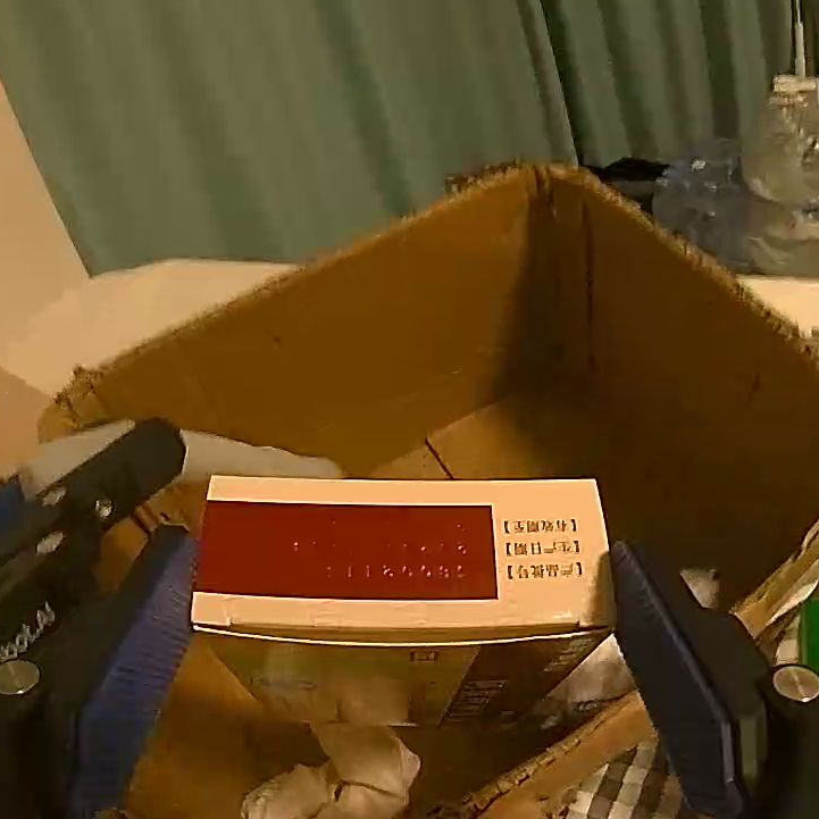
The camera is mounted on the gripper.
Would a ruler show the dark red label at (385, 553) as wider than 0.03 meters? (Y/N)
Answer: N.
Whats the length of the dark red label at (385, 553)
I need it in m. Roughly is fine.
Answer: ~0.05 meters.
what depth is the box at (524, 327) at
I need it in m. Roughly is fine.
Answer: ~0.39 meters.
